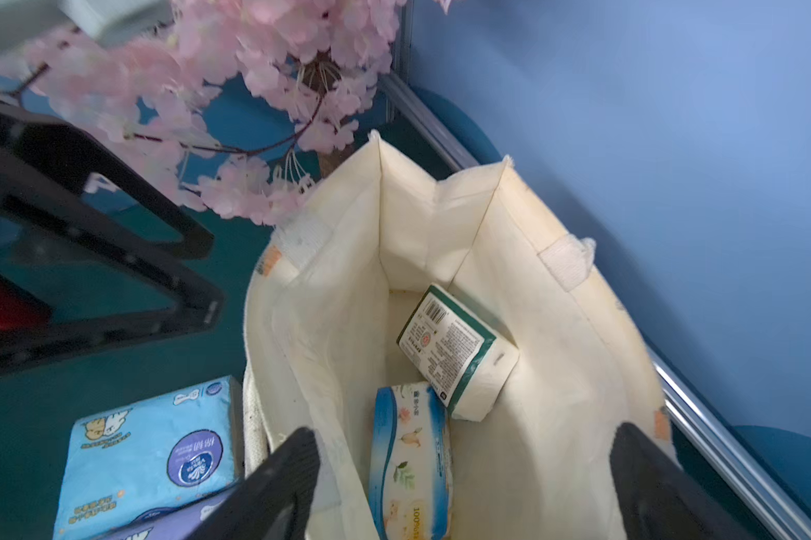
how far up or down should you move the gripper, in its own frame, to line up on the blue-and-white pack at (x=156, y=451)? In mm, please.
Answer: 225 mm down
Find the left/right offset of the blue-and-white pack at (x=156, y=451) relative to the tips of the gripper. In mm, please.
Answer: 295 mm left
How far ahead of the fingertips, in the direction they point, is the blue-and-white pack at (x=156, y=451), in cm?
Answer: 16.3 cm
